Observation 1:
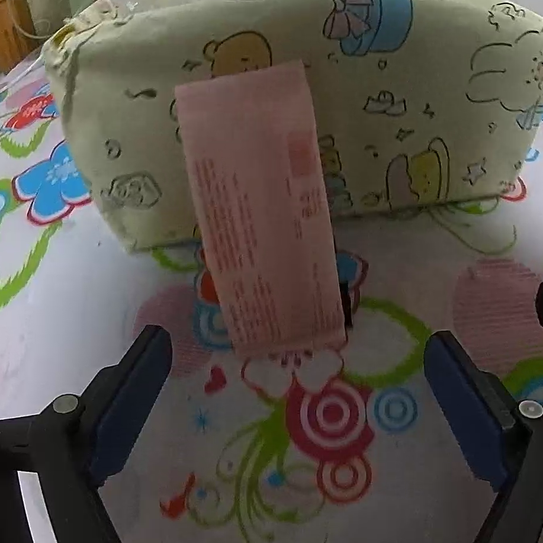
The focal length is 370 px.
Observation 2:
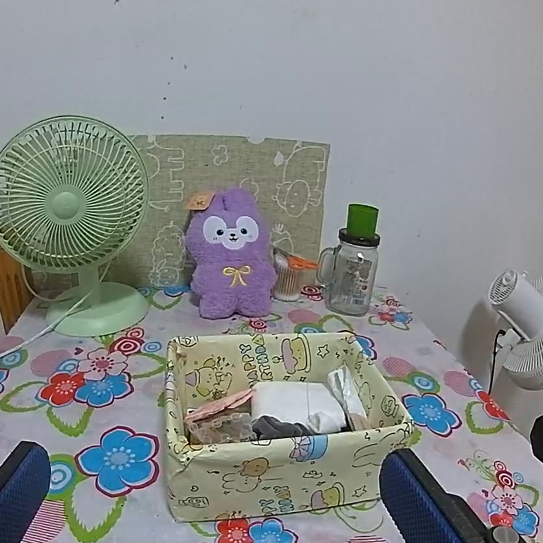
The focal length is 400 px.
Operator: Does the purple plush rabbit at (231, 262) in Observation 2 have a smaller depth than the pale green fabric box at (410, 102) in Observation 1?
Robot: no
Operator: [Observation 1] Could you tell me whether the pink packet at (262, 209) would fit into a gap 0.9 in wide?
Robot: no
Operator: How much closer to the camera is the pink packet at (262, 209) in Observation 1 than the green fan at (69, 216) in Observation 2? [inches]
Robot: 13.7 in
